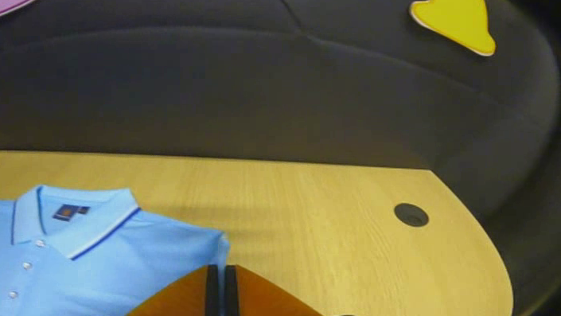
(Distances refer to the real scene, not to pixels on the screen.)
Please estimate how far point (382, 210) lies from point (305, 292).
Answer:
19.0 cm
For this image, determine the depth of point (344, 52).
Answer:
25.6 cm
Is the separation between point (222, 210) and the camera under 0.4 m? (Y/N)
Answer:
Y
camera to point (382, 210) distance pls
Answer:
32.0 cm
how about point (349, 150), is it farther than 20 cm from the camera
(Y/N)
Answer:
Y
